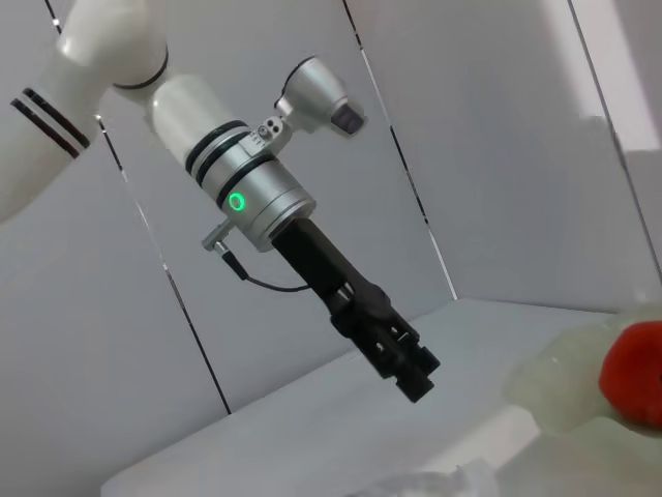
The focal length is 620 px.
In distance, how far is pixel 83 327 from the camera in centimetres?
86.5

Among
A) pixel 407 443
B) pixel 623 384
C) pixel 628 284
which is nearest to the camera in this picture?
pixel 623 384

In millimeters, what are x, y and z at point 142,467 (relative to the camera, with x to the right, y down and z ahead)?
(-257, 285, 829)

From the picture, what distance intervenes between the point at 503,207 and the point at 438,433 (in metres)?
0.352

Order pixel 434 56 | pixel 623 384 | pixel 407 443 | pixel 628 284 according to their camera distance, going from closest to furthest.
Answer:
pixel 623 384
pixel 407 443
pixel 628 284
pixel 434 56

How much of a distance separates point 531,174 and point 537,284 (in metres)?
0.160

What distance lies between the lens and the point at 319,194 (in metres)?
0.967

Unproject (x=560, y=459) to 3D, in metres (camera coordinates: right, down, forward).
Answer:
(0.172, 0.163, 0.491)

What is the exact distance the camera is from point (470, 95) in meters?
0.807

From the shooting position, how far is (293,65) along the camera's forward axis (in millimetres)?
938

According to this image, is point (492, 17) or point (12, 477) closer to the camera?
point (492, 17)

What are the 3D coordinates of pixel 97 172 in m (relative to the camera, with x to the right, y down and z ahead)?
(-0.329, -0.106, 0.864)

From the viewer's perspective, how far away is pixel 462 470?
0.445 m

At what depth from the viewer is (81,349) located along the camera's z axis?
0.864 meters

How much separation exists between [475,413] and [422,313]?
41.3 centimetres

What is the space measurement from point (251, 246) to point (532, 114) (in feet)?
1.433

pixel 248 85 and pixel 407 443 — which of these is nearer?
pixel 407 443

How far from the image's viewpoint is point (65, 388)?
2.821ft

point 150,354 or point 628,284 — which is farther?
point 150,354

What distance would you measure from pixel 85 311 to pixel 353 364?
14.93 inches

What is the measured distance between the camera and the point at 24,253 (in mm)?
839

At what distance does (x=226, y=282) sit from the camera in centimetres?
93.1

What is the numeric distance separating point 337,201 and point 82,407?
46.9 cm
